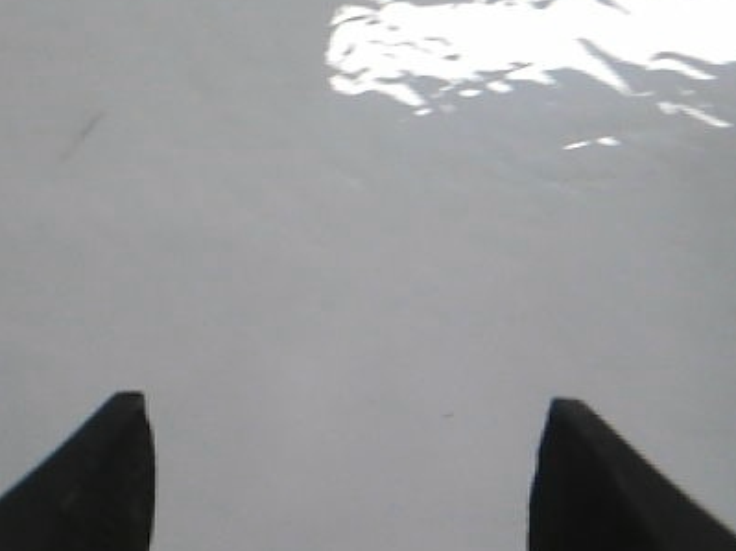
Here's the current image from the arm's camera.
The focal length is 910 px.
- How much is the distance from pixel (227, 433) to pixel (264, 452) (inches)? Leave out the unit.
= 0.4
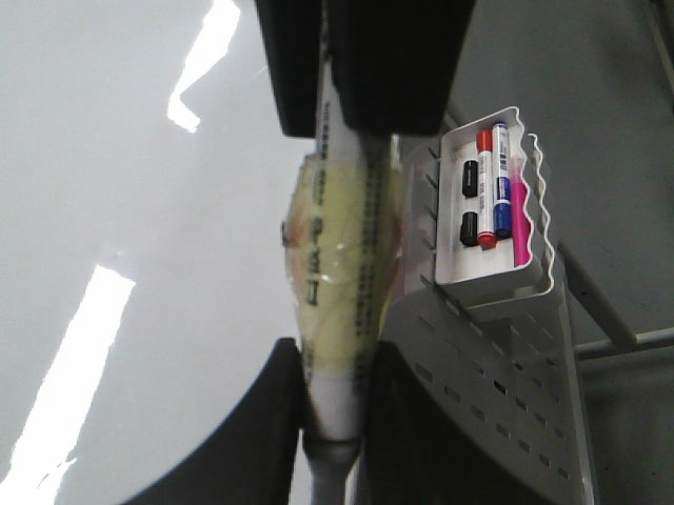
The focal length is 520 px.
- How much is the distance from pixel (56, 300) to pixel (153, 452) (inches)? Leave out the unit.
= 3.8
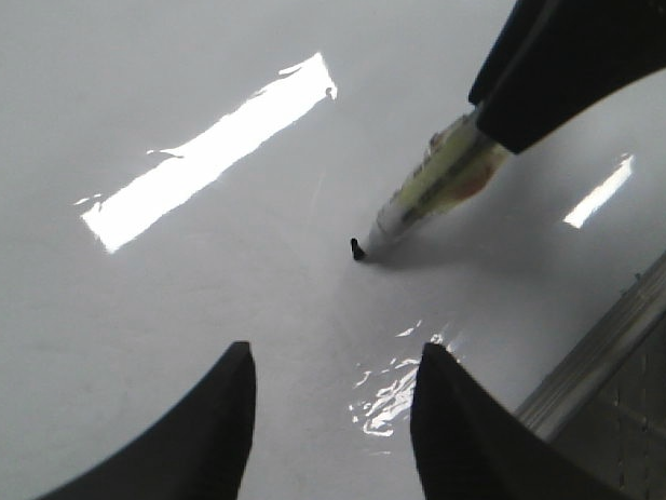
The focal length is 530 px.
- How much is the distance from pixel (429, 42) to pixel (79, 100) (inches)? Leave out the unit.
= 7.3
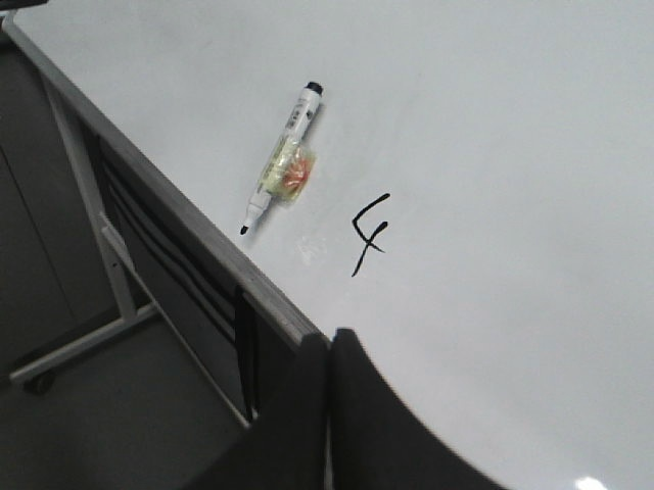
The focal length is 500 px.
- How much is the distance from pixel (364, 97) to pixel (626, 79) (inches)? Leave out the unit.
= 6.9
